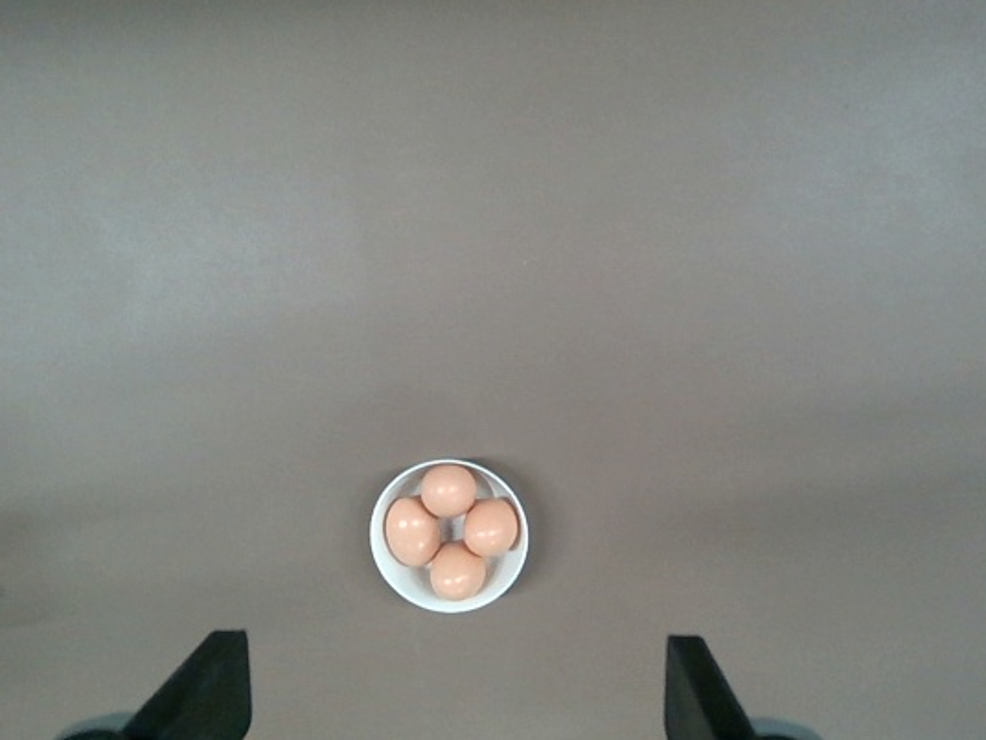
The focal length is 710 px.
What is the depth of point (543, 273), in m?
0.548
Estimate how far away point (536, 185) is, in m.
0.539
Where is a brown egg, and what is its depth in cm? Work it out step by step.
Location: (414, 531)
Edge pixels: (412, 497), (412, 566)
Size in pixels = 566 - 497 = 69 px
Real size ≈ 5.2 cm
Depth = focal length * real size / size in pixels = 710 * 5.2 / 69 = 53.5 cm
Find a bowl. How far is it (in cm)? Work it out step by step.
Location: (409, 582)
Edge pixels: (370, 535), (527, 535)
Size in pixels = 527 - 370 = 157 px
Real size ≈ 12.0 cm
Depth = focal length * real size / size in pixels = 710 * 12.0 / 157 = 54.3 cm
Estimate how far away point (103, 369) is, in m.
0.570
